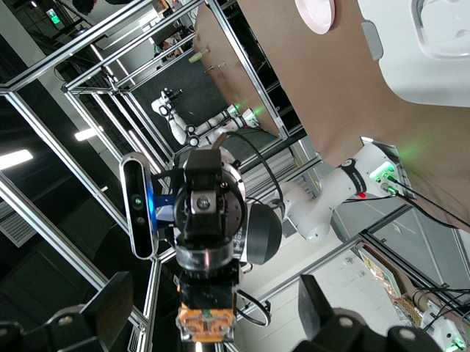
Q: For a straight-on approach to the switch seen at <205, 323>, what lateral and vertical repositioning does the gripper need first? Answer in a sentence.
A: The sideways and vertical offset from the gripper's axis to the switch seen at <205, 323> is 2.3 cm left and 12.2 cm down.
Q: Along the gripper's pointing direction, how far is the fingertip plane from the switch seen at <205, 323>? Answer in a sentence.
A: The fingertips would draw level with the switch seen at <205, 323> after a forward move of 14.1 cm.
